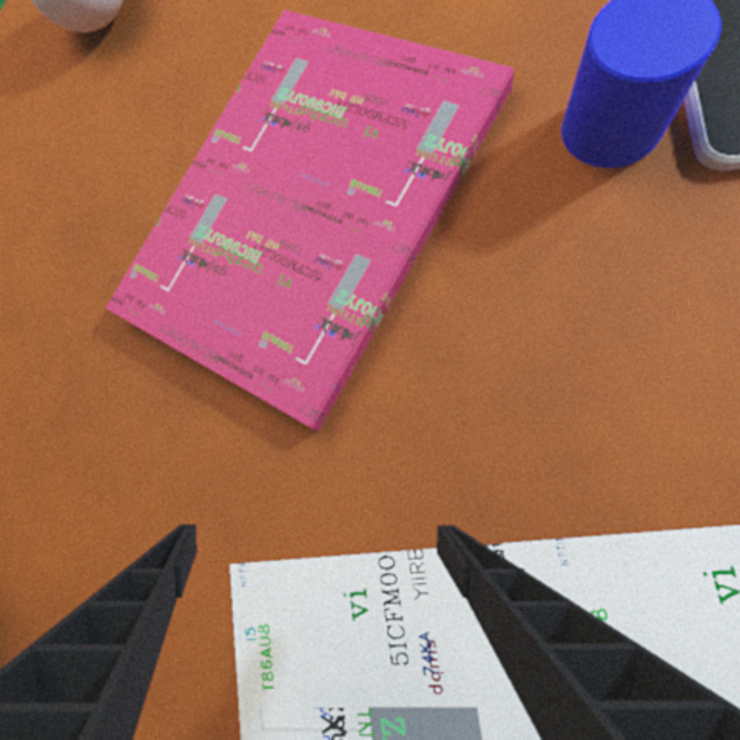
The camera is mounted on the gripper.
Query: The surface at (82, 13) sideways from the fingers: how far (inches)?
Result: left 4.8
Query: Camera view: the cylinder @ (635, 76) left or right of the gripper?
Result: right
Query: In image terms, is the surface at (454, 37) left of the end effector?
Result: Nope
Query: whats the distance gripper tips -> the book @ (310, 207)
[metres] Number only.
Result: 0.152
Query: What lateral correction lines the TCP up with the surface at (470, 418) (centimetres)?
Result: right 6.6
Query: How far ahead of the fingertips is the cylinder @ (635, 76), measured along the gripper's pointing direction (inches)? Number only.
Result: 1.6
